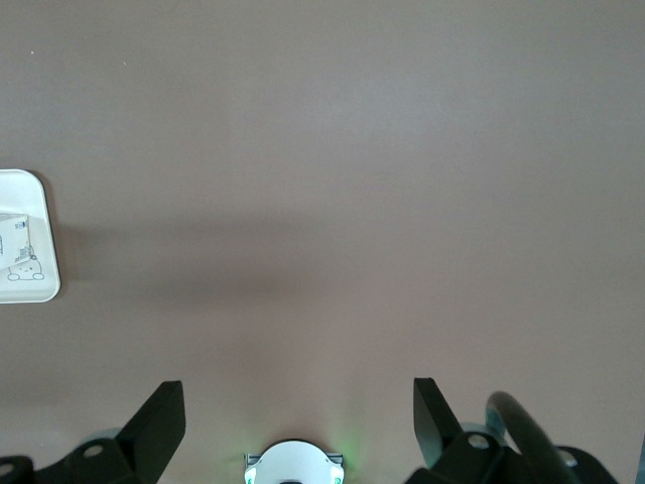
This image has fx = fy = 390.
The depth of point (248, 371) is 27.4 inches.
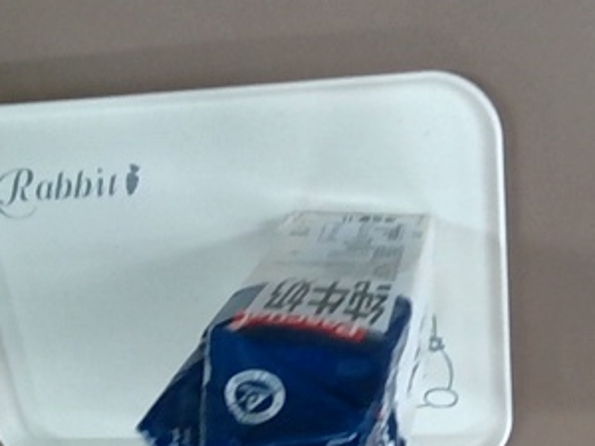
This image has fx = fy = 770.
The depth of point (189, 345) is 17.3 inches.
